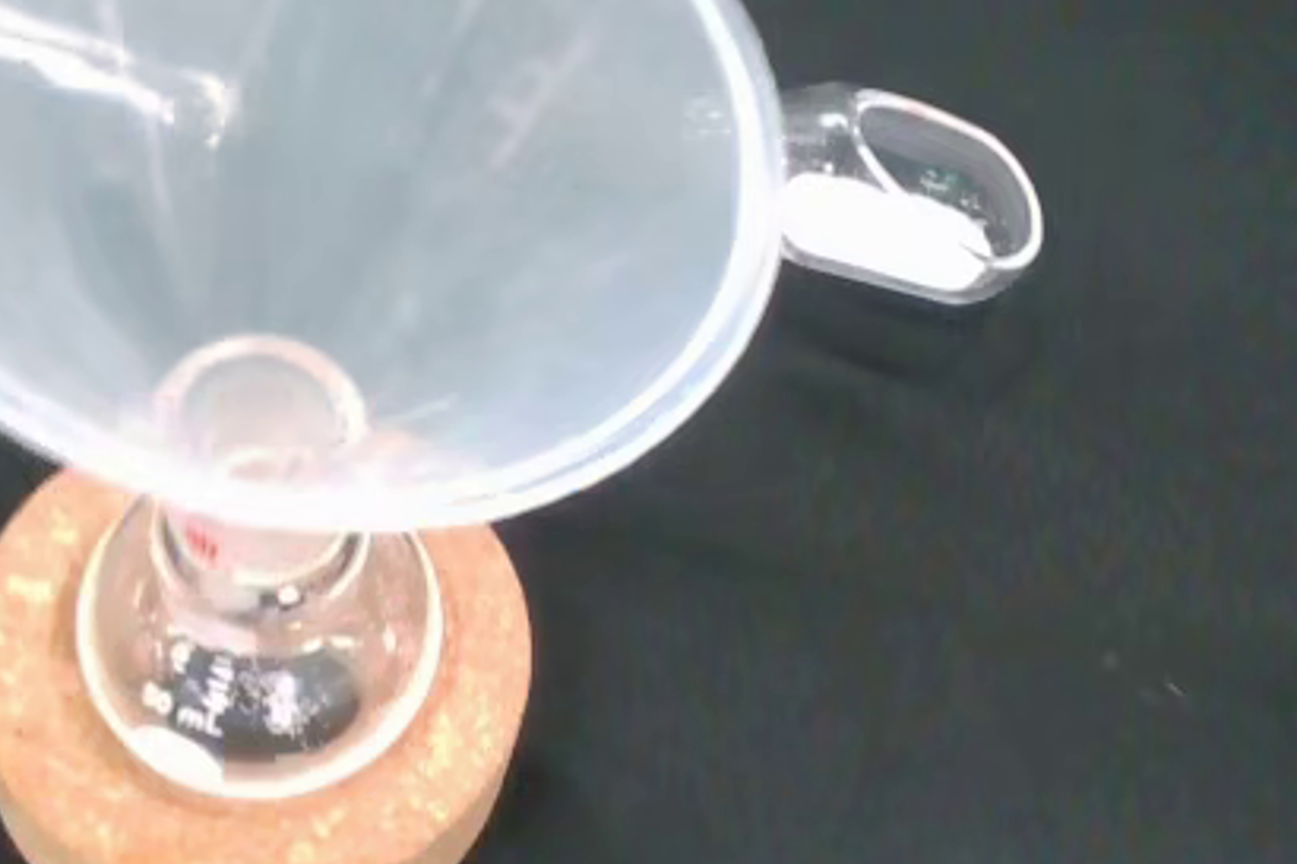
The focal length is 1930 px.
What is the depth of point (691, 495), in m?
0.347
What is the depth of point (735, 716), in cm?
32.9
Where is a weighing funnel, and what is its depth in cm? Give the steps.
Pixel: (915, 188)
Opposite edges: (879, 289), (931, 107)
Apparent span = √((931 − 879)² + (289 − 107)²) = 189 px
Actual span ≈ 3.9 cm
Depth = focal length × actual span ÷ apparent span = 1930 × 3.9 ÷ 189 = 39.8 cm
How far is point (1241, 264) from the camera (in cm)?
41.2
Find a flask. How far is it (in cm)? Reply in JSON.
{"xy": [260, 666], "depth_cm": 26.3}
